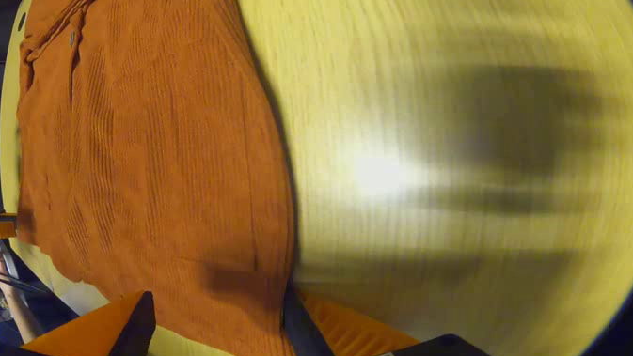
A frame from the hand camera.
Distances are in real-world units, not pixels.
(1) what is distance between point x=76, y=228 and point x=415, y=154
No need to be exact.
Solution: 0.28m.
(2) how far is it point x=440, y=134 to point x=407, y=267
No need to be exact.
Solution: 0.07m.
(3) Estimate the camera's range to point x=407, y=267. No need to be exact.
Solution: 0.13m.
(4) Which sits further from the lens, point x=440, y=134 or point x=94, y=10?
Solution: Point x=94, y=10.
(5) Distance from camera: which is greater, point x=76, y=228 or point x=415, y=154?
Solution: Point x=76, y=228.
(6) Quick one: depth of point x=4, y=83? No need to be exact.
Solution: 0.42m.
